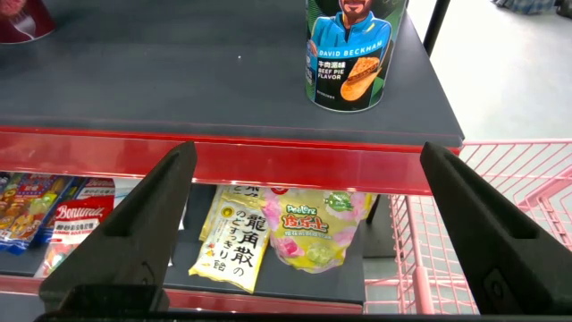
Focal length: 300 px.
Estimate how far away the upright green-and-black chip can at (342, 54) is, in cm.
21.1
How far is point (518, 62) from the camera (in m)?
1.961
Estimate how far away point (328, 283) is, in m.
0.554
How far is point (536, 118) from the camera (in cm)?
165.1
